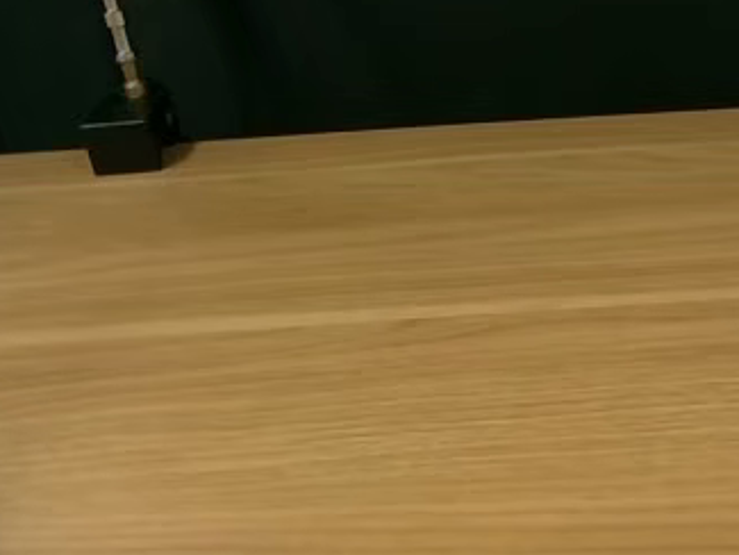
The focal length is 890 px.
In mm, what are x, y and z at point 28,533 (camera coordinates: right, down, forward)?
(-122, 93, 327)

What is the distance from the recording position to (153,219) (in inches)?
21.27

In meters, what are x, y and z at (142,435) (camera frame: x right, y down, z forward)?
(-0.091, 0.064, 0.367)

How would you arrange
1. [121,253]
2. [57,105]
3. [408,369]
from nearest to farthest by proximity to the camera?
[408,369]
[121,253]
[57,105]

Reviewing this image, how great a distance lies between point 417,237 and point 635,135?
0.182 m

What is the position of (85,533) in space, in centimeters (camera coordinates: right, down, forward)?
(-10.1, 9.2, 32.3)

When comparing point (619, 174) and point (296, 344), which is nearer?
point (296, 344)

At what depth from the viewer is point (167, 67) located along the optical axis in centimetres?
75.2

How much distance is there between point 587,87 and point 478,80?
0.087 metres

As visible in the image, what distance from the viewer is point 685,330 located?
14.89 inches

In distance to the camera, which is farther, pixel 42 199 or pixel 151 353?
pixel 42 199

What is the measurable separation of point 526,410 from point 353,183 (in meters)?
0.244

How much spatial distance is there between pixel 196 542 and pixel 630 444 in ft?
0.530

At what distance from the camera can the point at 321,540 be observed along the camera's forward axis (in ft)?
0.995

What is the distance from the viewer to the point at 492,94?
71.5cm

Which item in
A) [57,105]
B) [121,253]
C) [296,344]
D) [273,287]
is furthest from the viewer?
[57,105]

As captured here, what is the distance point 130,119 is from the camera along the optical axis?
23.58 inches

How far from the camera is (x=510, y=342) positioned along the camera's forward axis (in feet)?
1.275

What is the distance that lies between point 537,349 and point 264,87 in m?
0.438

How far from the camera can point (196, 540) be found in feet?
1.024

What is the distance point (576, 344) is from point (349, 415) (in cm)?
10.4

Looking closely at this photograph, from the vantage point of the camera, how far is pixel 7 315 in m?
0.465

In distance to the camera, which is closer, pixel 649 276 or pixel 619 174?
pixel 649 276
